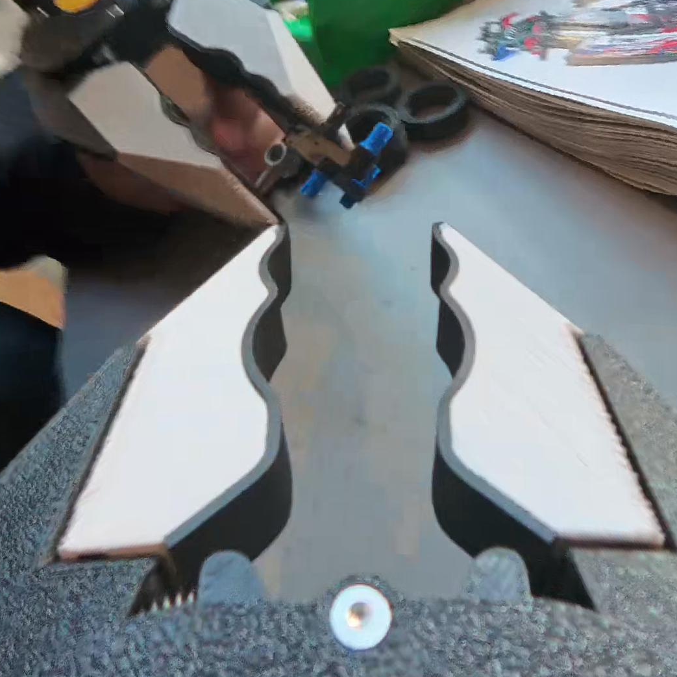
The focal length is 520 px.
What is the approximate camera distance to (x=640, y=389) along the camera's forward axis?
83 mm

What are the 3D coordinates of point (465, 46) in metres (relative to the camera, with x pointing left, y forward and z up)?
(-0.076, 0.286, 0.175)

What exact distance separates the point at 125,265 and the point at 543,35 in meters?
0.28

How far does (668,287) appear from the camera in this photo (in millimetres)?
191

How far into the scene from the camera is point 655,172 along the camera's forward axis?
7.94 inches

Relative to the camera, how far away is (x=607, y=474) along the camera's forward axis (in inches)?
2.80

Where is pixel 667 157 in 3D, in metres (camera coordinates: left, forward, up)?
(-0.130, 0.191, 0.073)

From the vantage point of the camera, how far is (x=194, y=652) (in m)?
0.05

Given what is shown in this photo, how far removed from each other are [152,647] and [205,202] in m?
0.13

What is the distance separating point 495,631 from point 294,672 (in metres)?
0.02

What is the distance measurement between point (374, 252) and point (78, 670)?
0.716 ft

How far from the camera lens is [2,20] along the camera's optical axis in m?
1.10

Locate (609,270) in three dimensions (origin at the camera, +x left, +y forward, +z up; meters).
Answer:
(-0.110, 0.204, 0.029)

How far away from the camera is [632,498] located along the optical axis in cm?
6.8

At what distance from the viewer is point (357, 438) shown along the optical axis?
0.670 feet

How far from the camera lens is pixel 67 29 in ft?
0.63
